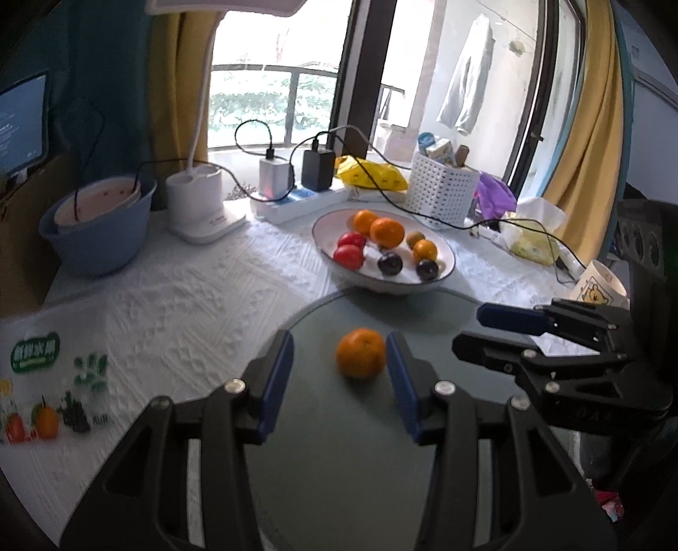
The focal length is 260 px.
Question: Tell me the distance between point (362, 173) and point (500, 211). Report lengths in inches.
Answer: 12.1

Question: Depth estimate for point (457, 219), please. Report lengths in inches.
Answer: 16.8

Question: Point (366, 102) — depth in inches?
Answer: 17.1

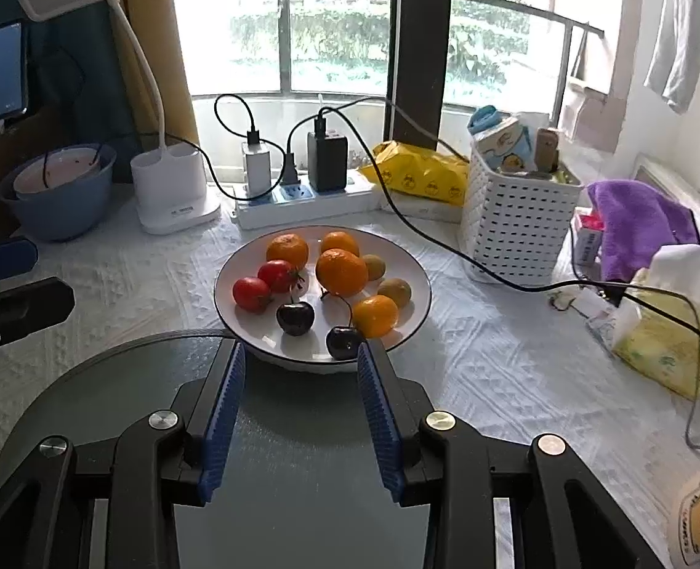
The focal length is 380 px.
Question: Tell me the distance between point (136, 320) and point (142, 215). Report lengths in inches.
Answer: 6.7

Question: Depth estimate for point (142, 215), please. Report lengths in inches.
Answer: 15.8

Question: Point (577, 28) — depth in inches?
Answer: 57.5

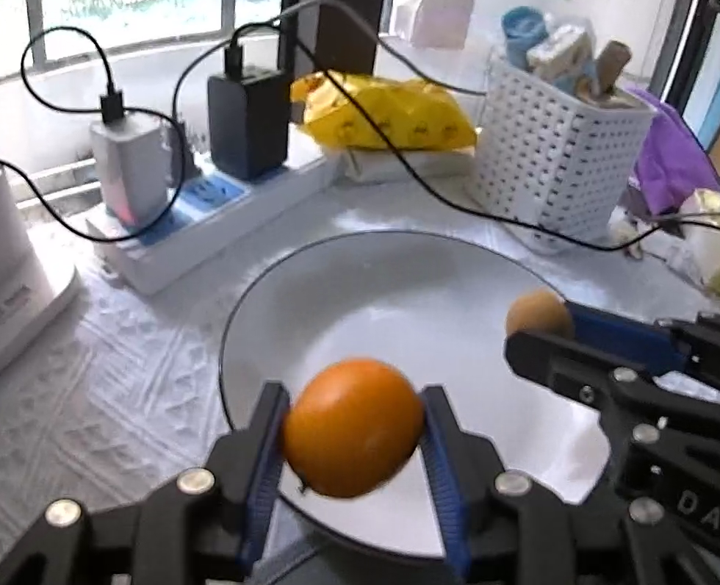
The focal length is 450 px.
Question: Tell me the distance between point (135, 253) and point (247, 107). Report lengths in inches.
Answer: 4.1

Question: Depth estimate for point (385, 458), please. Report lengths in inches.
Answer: 3.8

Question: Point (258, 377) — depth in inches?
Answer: 7.2

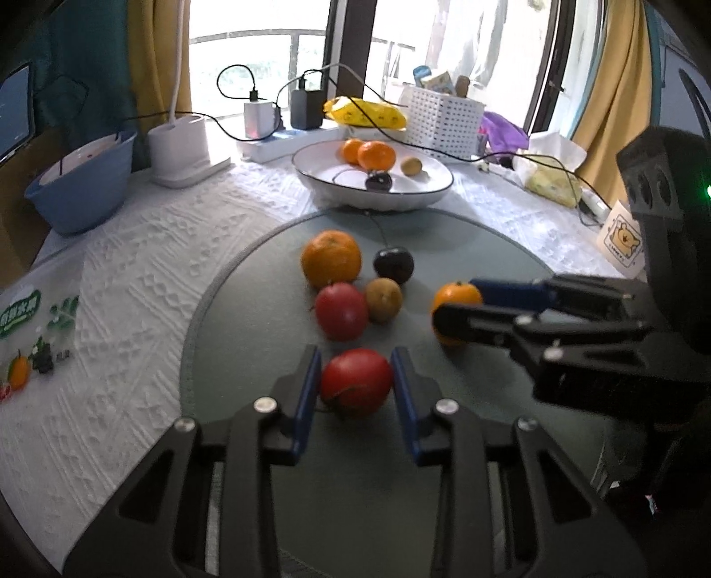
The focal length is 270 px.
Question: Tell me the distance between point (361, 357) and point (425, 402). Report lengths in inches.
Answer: 1.4

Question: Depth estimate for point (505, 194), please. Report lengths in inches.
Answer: 13.3

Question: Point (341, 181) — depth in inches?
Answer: 11.2

